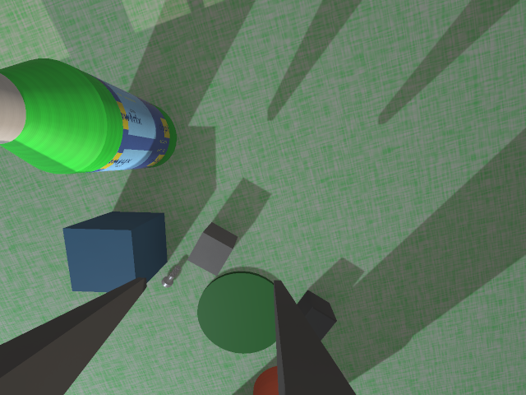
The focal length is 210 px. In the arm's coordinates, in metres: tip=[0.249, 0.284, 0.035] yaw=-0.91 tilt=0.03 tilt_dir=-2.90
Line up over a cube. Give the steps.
Cube: at (213, 248)
Going straight down, the gripper lands at: (223, 253)
Error right in the picture ≈ -0.009 m
Error up in the picture ≈ 0.005 m
Picture right, in the arm's axes = (cos(yaw), sin(yaw)) = (cos(-0.91), sin(-0.91)) = (0.614, -0.790)
Picture up, in the arm's axes = (-sin(yaw), cos(yaw)) = (0.790, 0.614)
Move = error right * picture right + error up * picture up = -0.009 * (0.614, -0.790) + 0.005 * (0.790, 0.614) = (-0.002, 0.010) m
Target = tip + move = (0.249, 0.284) + (-0.002, 0.010) = (0.247, 0.294) m
Length of the move = sqrt((-0.002)^2 + 0.010^2) = 0.010 m
Lined up before moving (within 0.02 m)? 0.010 < 0.02, so yes
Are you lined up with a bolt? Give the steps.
Bolt: at (170, 277)
Going straight down, the gripper lands at: (223, 253)
Error right in the picture ≈ -0.061 m
Error up in the picture ≈ -0.038 m
Picture right, in the arm's axes = (cos(yaw), sin(yaw)) = (cos(-0.91), sin(-0.91)) = (0.614, -0.790)
Picture up, in the arm's axes = (-sin(yaw), cos(yaw)) = (0.790, 0.614)
Move = error right * picture right + error up * picture up = -0.061 * (0.614, -0.790) + (-0.038) * (0.790, 0.614) = (-0.067, 0.025) m
Target = tip + move = (0.249, 0.284) + (-0.067, 0.025) = (0.182, 0.309) m
Length of the move = sqrt((-0.067)^2 + 0.025^2) = 0.072 m
Lined up (within 0.02 m)? 0.072 >= 0.02, so no
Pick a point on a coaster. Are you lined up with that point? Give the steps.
Coaster: at (238, 312)
Going straight down, the gripper lands at: (223, 253)
Error right in the picture ≈ 0.009 m
Error up in the picture ≈ -0.079 m
Picture right, in the arm's axes = (cos(yaw), sin(yaw)) = (cos(-0.91), sin(-0.91)) = (0.614, -0.790)
Picture up, in the arm's axes = (-sin(yaw), cos(yaw)) = (0.790, 0.614)
Move = error right * picture right + error up * picture up = 0.009 * (0.614, -0.790) + (-0.079) * (0.790, 0.614) = (-0.057, -0.056) m
Target = tip + move = (0.249, 0.284) + (-0.057, -0.056) = (0.192, 0.228) m
Length of the move = sqrt((-0.057)^2 + (-0.056)^2) = 0.080 m
Lined up (within 0.02 m)? 0.080 >= 0.02, so no
